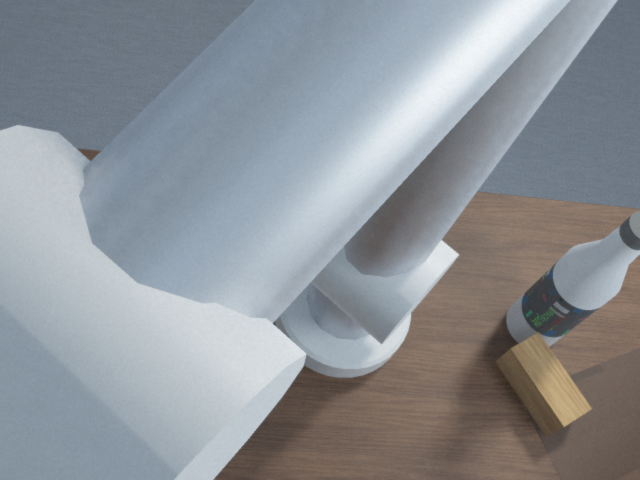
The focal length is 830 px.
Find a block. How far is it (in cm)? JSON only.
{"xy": [543, 384], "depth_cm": 83.7}
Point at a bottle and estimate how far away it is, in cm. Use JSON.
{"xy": [575, 285], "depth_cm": 77.9}
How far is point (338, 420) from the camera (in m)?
0.82
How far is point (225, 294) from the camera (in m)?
0.25
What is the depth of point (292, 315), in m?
0.82
